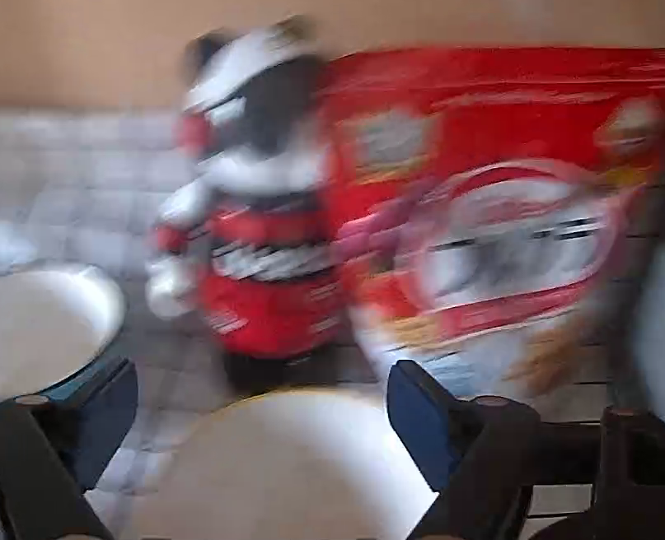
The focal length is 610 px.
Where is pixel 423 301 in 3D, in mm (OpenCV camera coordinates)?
(51, 18, 345)

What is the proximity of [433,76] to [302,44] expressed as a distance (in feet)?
0.23

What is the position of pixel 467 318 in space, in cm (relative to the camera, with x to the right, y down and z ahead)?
(7.8, 2.8, 34.8)

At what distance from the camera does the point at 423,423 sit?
0.353 feet

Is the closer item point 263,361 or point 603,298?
point 603,298

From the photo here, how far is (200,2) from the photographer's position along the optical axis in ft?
1.27

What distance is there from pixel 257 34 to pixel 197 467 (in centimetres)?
23.0

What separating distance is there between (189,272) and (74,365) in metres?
0.10

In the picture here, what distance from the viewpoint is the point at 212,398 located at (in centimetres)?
42.4

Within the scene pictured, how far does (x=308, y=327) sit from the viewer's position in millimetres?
375

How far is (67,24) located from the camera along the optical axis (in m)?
0.40

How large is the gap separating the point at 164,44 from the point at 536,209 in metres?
0.28

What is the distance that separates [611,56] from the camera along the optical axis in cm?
29.4

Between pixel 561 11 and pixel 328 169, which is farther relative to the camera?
pixel 561 11

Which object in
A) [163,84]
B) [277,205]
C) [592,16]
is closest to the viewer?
[277,205]

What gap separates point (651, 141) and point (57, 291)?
41.3cm

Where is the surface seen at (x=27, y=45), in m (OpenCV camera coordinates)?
(-0.231, -0.171, 0.407)

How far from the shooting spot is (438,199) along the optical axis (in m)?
0.33

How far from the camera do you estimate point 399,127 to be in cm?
30.4

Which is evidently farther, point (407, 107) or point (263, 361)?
point (263, 361)

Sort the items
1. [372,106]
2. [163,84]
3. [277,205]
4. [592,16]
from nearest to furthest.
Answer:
[372,106] < [277,205] < [592,16] < [163,84]

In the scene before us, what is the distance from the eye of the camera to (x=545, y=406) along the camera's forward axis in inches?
15.15

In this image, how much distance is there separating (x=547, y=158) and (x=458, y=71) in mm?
79
